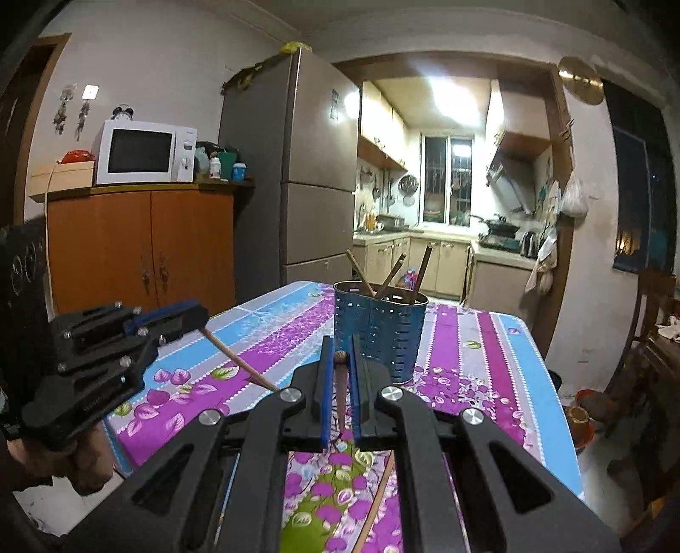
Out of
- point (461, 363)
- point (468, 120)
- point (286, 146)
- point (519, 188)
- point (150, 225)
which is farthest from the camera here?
point (468, 120)

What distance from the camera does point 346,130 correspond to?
126.2 centimetres

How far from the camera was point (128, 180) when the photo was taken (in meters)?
0.630

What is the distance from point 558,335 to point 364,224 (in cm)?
245.4

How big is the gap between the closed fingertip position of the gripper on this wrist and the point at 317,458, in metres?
0.205

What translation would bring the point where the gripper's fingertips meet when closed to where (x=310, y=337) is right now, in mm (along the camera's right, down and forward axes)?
(-66, 82, 410)

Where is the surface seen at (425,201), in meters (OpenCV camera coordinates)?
(1.216, -1.151, 3.530)

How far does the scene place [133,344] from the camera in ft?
0.339

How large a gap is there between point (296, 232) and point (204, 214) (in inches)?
15.86

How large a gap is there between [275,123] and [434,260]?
2613mm

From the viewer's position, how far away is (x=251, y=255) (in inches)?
46.74

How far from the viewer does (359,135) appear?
194.1cm

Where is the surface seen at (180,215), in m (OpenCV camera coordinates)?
(-0.616, -0.254, 0.843)

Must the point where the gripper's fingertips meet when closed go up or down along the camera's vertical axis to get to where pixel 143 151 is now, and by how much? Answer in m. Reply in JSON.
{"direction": "up", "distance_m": 0.506}

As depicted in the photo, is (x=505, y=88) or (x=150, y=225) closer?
(x=150, y=225)

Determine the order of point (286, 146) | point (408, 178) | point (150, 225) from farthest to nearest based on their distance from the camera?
point (408, 178)
point (286, 146)
point (150, 225)

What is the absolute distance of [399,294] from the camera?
426 millimetres

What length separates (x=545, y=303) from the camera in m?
1.274

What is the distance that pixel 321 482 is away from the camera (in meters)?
0.214

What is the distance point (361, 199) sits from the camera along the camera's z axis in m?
2.984

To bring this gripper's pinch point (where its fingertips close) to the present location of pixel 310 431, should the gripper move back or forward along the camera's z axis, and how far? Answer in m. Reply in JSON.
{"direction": "back", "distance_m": 0.063}

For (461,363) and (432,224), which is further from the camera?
(432,224)

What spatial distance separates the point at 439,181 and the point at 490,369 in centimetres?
354.3

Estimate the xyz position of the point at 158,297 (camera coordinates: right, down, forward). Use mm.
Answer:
(-687, 61, 806)

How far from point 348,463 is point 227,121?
1.593 metres

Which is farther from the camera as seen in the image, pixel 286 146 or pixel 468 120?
pixel 468 120

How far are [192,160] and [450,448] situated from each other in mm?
1159
